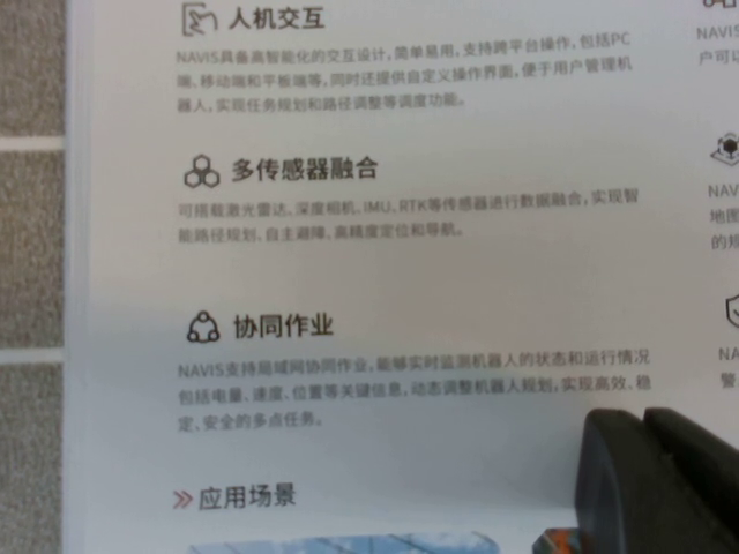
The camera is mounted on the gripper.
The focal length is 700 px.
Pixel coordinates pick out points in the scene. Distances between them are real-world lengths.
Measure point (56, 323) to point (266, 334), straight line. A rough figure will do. About 45 mm.
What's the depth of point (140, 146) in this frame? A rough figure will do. About 144 mm.
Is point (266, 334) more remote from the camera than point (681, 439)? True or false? True.
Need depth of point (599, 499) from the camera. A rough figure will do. About 103 mm.
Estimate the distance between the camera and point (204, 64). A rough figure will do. About 146 mm.
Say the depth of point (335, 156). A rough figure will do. About 143 mm.
